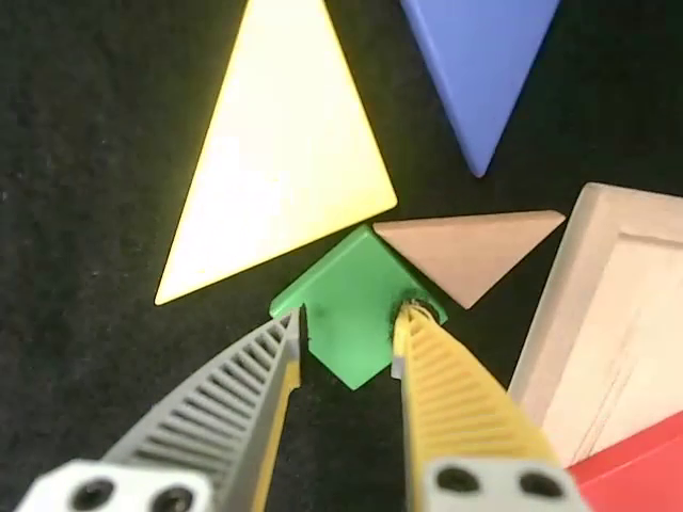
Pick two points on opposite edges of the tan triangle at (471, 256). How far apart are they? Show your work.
Real size ≈ 2.4 cm
Endpoints: (469, 215), (475, 302)
Apparent size = sqrt((475 - 469)^2 + (302 - 215)^2) = 87 px
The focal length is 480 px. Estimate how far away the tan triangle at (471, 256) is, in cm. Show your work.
Depth = focal length * real size / apparent size = 480 * 2.4 / 87 = 13.2 cm
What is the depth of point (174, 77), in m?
0.12
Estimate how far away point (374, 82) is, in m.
0.12
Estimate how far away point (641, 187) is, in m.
0.13
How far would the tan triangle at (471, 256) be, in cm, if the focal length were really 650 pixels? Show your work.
Depth = focal length * real size / apparent size = 650 * 2.4 / 87 = 17.9 cm
